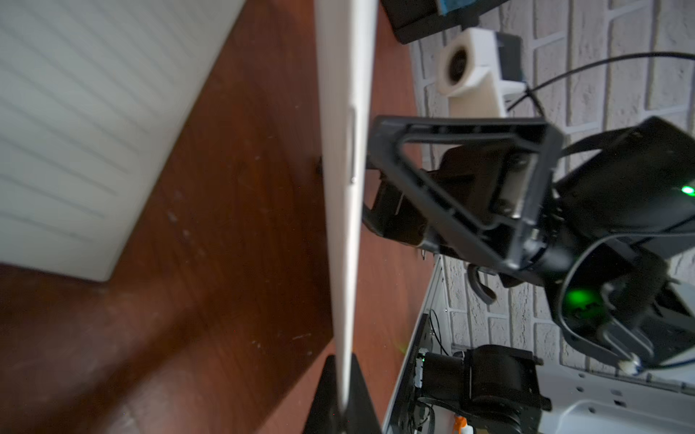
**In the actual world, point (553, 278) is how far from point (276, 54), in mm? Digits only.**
256

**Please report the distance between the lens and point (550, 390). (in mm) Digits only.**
269

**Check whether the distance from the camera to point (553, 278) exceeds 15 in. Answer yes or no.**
no

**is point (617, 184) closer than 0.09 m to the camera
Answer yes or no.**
no

